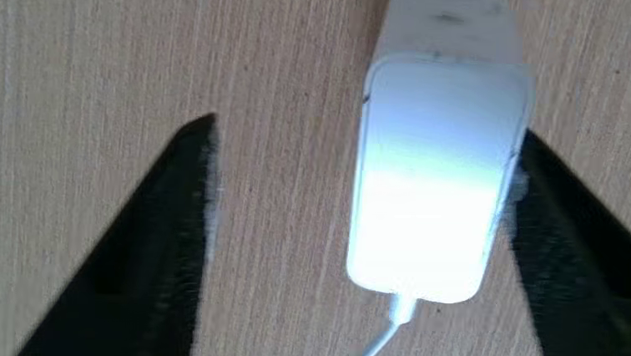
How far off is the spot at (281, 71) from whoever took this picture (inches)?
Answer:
6.6
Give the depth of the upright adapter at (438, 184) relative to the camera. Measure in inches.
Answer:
4.1
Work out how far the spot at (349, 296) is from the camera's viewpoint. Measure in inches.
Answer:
7.0
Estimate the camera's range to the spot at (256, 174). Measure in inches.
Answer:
6.9
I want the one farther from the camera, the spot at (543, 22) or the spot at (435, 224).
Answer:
spot at (543, 22)
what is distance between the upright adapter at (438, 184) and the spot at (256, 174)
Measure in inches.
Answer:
3.2
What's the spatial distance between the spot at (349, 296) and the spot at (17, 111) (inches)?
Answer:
5.0
